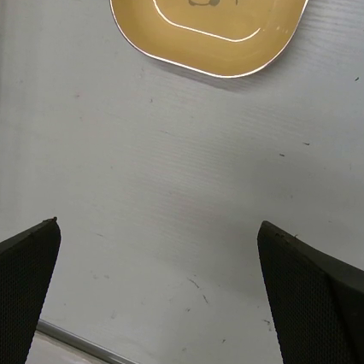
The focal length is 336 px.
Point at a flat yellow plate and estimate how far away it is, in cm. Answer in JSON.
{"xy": [210, 24], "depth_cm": 27.0}
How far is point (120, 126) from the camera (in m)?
0.327
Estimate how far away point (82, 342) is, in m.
0.435
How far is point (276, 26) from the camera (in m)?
0.252
